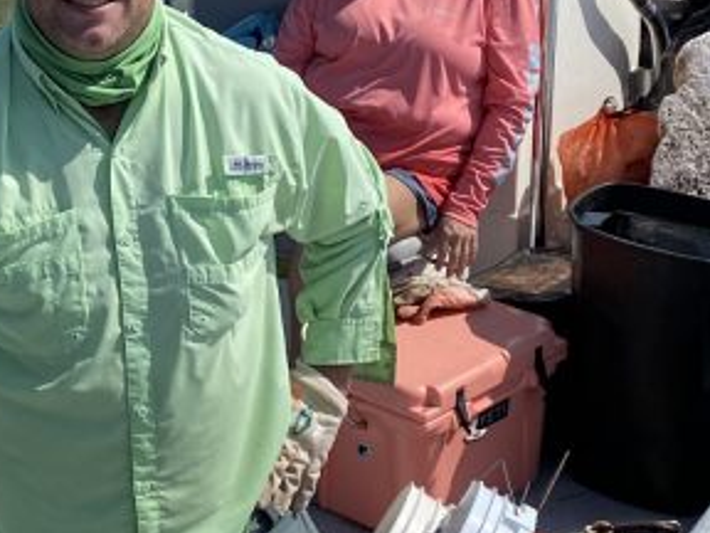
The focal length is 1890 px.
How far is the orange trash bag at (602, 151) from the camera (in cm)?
500.8
